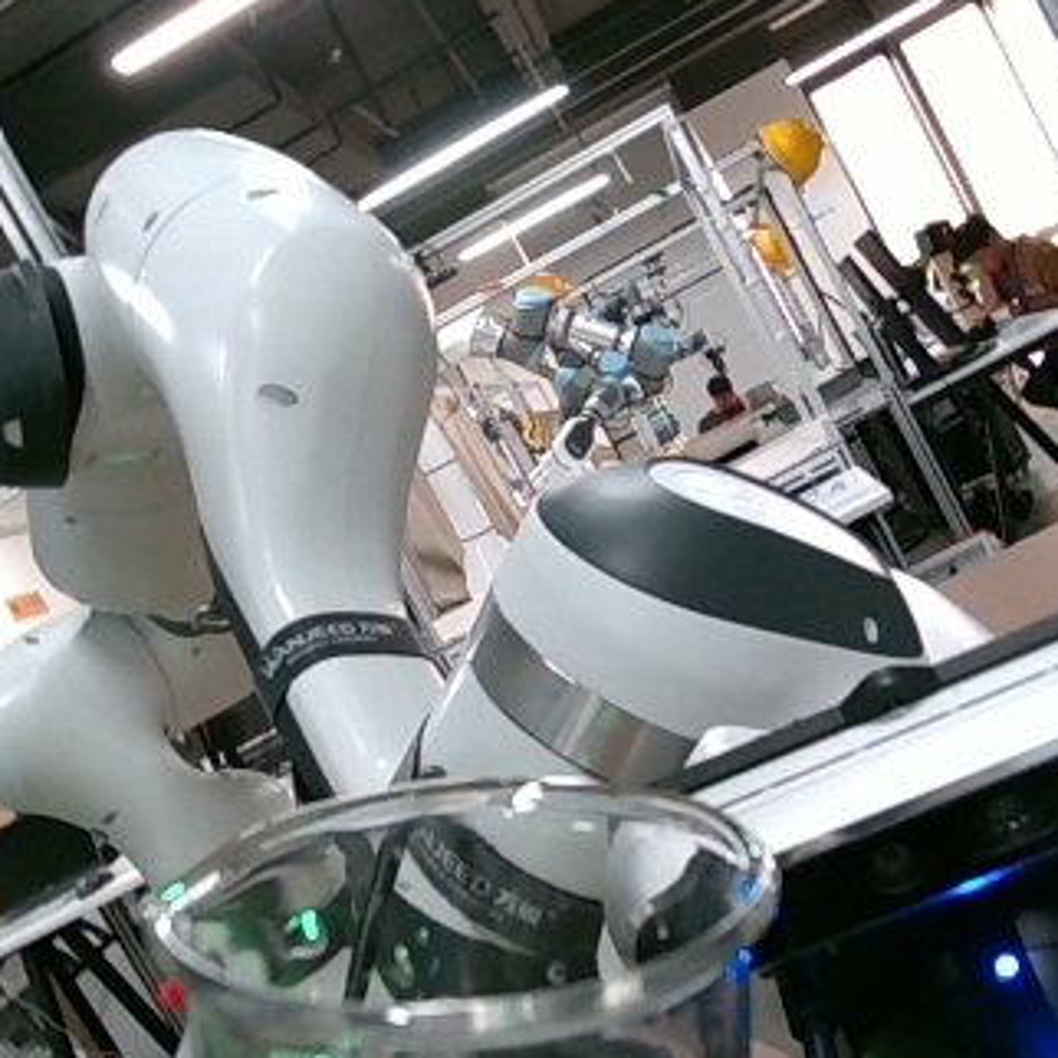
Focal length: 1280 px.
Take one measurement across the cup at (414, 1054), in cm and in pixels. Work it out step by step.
Actual size ≈ 4.4 cm
Edges: (198, 1054), (747, 1054)
Size in the image = 747 − 198 = 549 px
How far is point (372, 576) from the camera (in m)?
0.466
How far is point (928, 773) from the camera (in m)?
0.243
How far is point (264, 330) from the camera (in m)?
0.468
